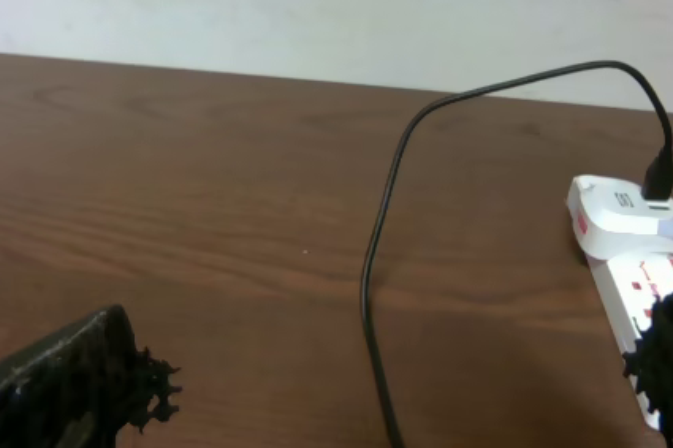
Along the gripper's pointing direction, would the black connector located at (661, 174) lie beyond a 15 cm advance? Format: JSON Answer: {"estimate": true}
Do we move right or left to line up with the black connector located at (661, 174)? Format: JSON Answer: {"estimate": "right"}
